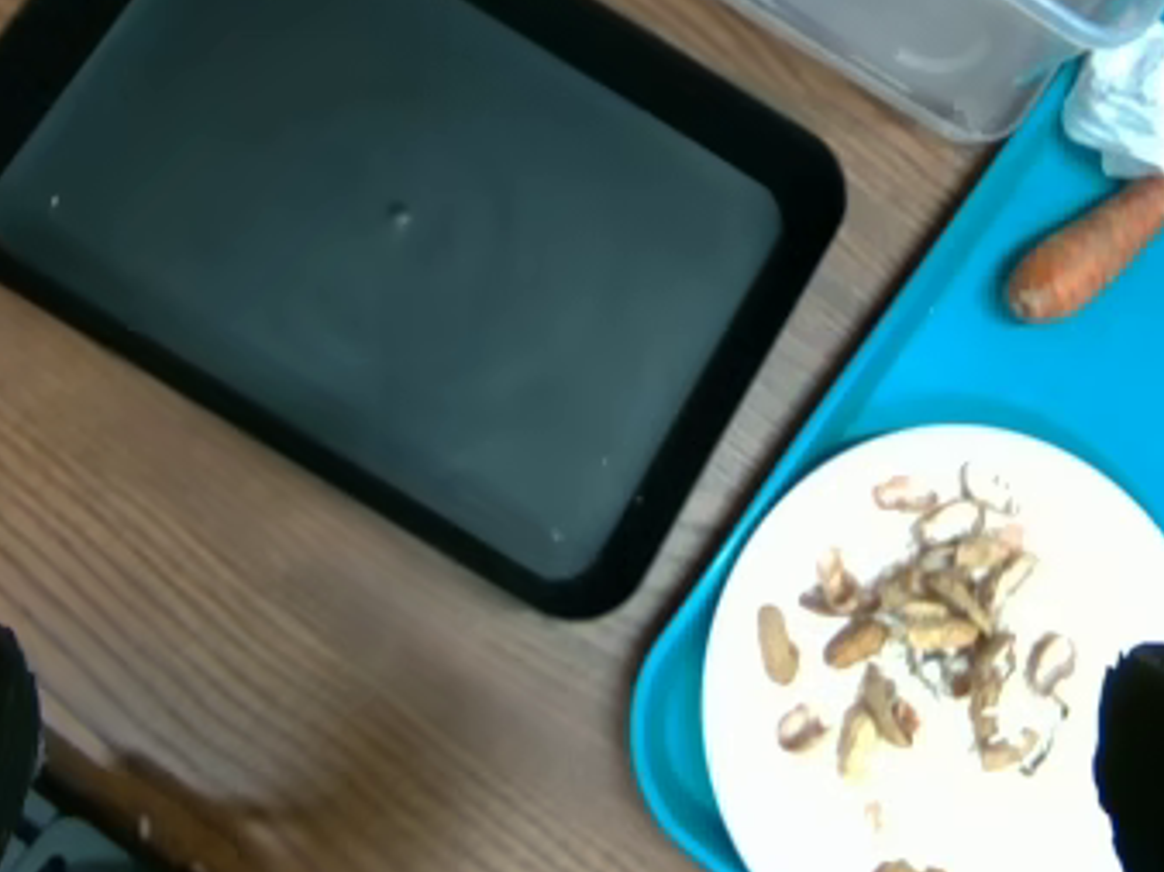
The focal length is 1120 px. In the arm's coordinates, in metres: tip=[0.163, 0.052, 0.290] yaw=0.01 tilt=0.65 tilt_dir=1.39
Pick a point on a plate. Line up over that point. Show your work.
Plate: at (993, 825)
Where the gripper would land: (439, 545)
Gap right in the image ~ 0.192 m
Gap up in the image ~ -0.093 m
Image right, in the arm's axes = (cos(yaw), sin(yaw)) = (cos(0.01), sin(0.01)) = (1.000, 0.010)
Image up, in the arm's axes = (-sin(yaw), cos(yaw)) = (-0.010, 1.000)
Move = gap right * image right + gap up * image up = 0.192 * (1.000, 0.010) + (-0.093) * (-0.010, 1.000) = (0.193, -0.091) m
New position = tip + move = (0.163, 0.052) + (0.193, -0.091) = (0.356, -0.039) m
Length of the move = sqrt(0.193**2 + (-0.091)**2) = 0.213 m
Lined up already (within 0.02 m)? 0.213 >= 0.02, so no
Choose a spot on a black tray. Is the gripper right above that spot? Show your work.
Black tray: at (311, 149)
Where the gripper would land: (439, 545)
Gap right in the image ~ -0.051 m
Gap up in the image ~ 0.138 m
Image right, in the arm's axes = (cos(yaw), sin(yaw)) = (cos(0.01), sin(0.01)) = (1.000, 0.010)
Image up, in the arm's axes = (-sin(yaw), cos(yaw)) = (-0.010, 1.000)
Move = gap right * image right + gap up * image up = -0.051 * (1.000, 0.010) + 0.138 * (-0.010, 1.000) = (-0.052, 0.137) m
New position = tip + move = (0.163, 0.052) + (-0.052, 0.137) = (0.111, 0.189) m
Length of the move = sqrt((-0.052)**2 + 0.137**2) = 0.147 m
Lined up (within 0.02 m)? 0.147 >= 0.02, so no
